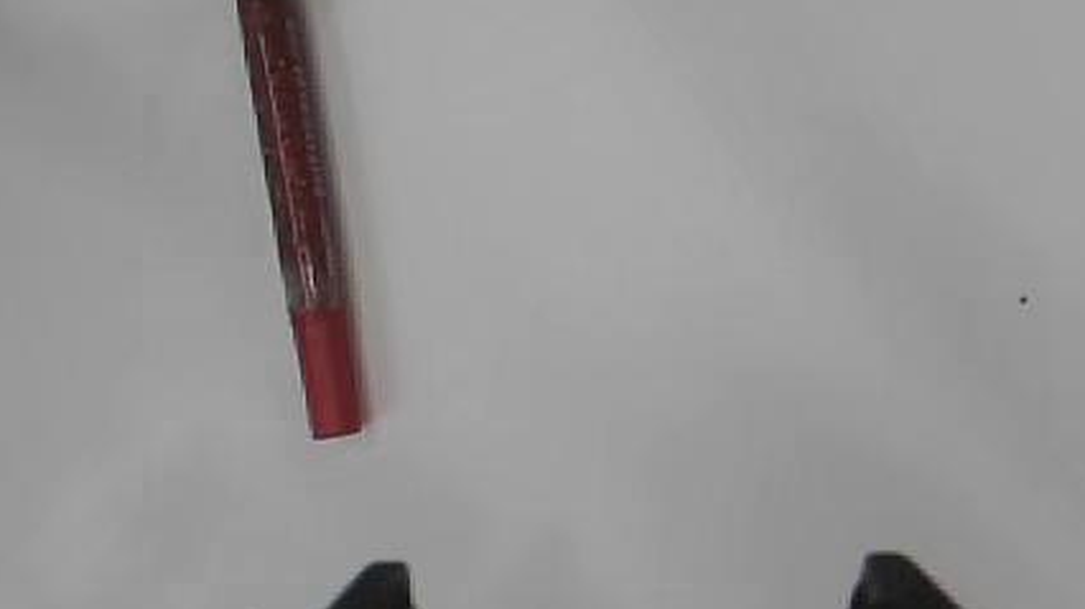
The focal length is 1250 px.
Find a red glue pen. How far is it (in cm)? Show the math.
Position in the image: (296, 179)
Edge pixels: (269, 189), (331, 179)
Apparent size = √((331 − 269)² + (189 − 179)²) = 63 px
True size ≈ 1.6 cm
Distance = focal length × true size / apparent size = 1250 × 1.6 / 63 = 31.7 cm
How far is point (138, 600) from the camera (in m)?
0.343
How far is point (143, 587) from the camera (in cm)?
34.2
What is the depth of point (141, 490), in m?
0.341
